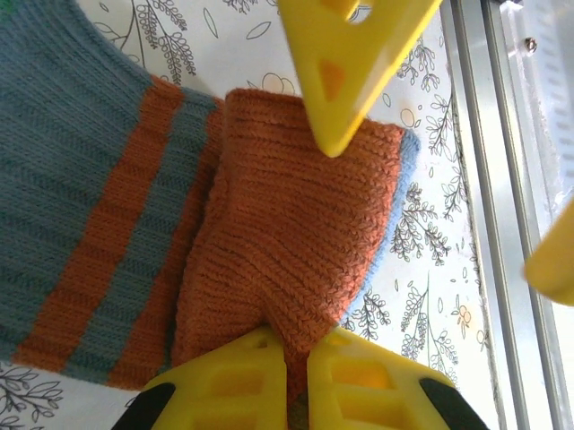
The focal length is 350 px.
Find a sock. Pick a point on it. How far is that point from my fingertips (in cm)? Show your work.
Where the fingertips would meet: pixel (296, 343), depth ≈ 9.4 cm
Sock: pixel (288, 242), depth ≈ 7.9 cm
Ahead = object depth - fingertip depth = 7.9 - 9.4 = -1.5 cm
Right of the fingertips ≈ -0.2 cm
Down from the fingertips ≈ -2.8 cm
Total distance = sqrt(ahead^2 + right^2 + down^2) = sqrt((-1.5)^2 + (-0.2)^2 + (-2.8)^2) = 3.2 cm
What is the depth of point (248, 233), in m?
0.08
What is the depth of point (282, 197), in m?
0.08
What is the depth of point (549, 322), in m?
0.19
